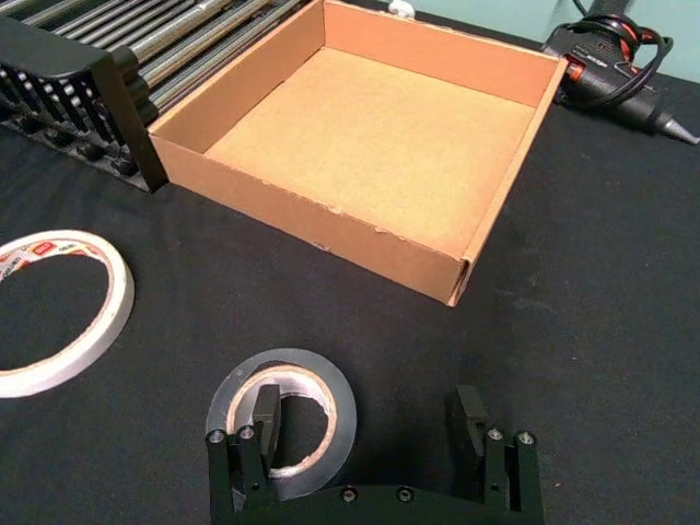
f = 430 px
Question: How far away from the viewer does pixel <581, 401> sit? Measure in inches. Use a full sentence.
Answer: Measured from the camera, pixel <581, 401> is 8 in away.

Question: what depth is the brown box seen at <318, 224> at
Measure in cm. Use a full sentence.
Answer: Relative to the camera, the brown box seen at <318, 224> sits at a depth of 23 cm.

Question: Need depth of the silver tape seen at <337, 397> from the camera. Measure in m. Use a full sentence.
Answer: The z-distance from the camera to the silver tape seen at <337, 397> is 0.18 m.

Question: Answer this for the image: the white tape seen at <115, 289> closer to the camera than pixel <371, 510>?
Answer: no

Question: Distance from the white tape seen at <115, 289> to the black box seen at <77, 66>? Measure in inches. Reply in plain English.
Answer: Straight-line distance, the black box seen at <77, 66> to the white tape seen at <115, 289>: 4 in.

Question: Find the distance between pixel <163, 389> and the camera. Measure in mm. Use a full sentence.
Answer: From the lens, pixel <163, 389> is about 199 mm away.

